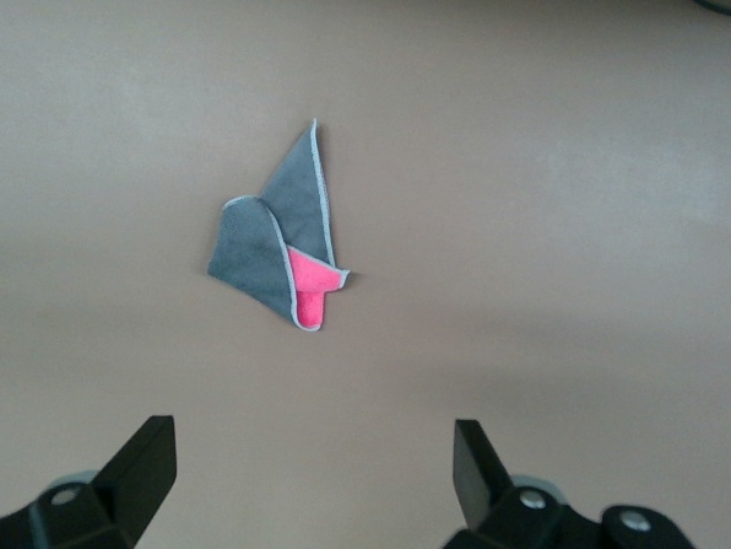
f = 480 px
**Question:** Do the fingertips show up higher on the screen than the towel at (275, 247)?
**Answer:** No.

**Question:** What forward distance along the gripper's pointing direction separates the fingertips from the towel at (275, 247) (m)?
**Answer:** 0.382 m or so.

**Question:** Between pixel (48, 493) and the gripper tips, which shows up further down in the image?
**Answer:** In the image, pixel (48, 493) appears further down.

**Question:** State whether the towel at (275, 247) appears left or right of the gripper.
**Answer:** I'd say left.

